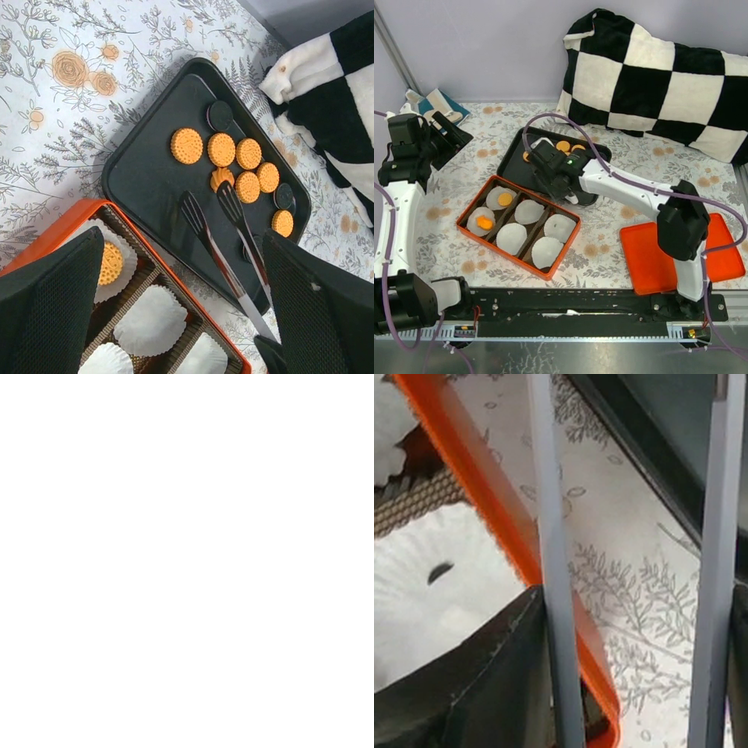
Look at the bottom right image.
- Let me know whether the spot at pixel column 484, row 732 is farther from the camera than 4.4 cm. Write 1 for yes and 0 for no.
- 1
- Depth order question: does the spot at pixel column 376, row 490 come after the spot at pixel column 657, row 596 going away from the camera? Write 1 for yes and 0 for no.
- 0
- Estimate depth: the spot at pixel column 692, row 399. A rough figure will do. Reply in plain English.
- From the viewpoint of this photo, the spot at pixel column 692, row 399 is 24 cm away.
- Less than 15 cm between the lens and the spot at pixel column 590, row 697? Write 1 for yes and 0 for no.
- 0
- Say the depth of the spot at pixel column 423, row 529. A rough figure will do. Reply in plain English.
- The camera is separated from the spot at pixel column 423, row 529 by 25 cm.
